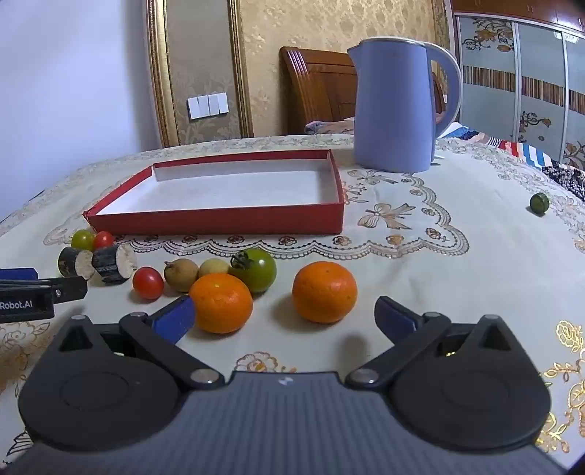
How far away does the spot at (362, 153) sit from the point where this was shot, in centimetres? 45.5 cm
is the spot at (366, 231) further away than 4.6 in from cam yes
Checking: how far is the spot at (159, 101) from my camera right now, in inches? 35.0 in
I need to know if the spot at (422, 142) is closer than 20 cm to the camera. no
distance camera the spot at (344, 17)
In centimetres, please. 128.3 cm
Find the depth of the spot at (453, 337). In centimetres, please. 7.0 cm
